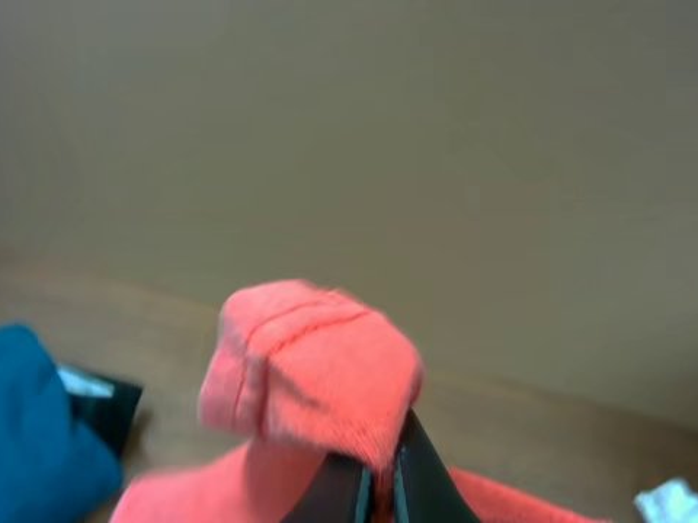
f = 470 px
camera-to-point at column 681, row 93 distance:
514 millimetres
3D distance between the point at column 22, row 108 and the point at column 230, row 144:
258 millimetres
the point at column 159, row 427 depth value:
597 millimetres
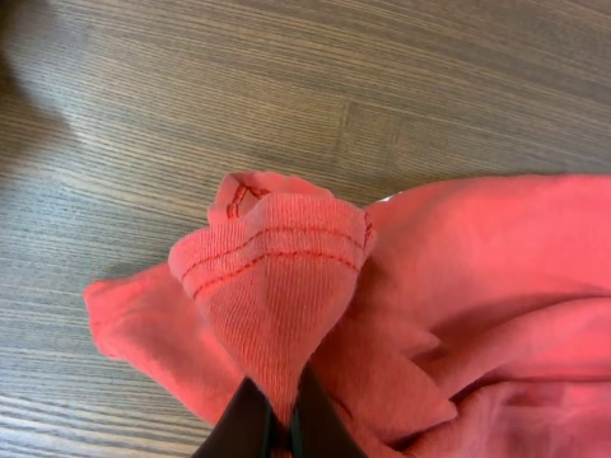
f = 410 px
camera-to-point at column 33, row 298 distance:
231 millimetres
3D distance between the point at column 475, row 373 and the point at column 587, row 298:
105 millimetres
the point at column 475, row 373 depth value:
269 millimetres
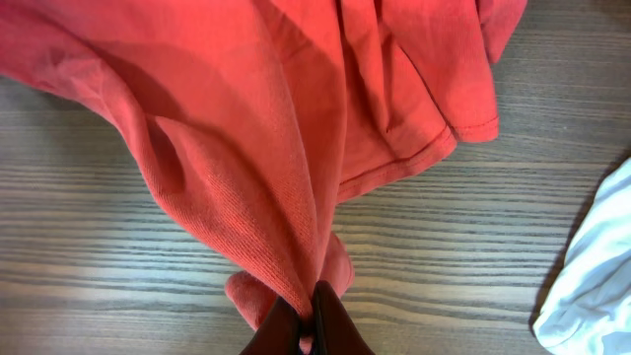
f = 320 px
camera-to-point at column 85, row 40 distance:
228 millimetres
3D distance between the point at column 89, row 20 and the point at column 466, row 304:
368 millimetres
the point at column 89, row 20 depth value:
225 millimetres
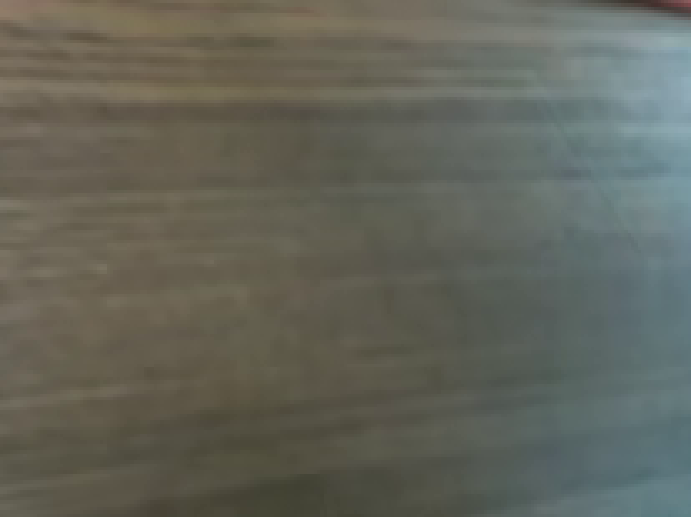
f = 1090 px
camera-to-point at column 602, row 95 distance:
207 millimetres
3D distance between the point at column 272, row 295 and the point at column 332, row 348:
15 millimetres
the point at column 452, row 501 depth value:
207 millimetres
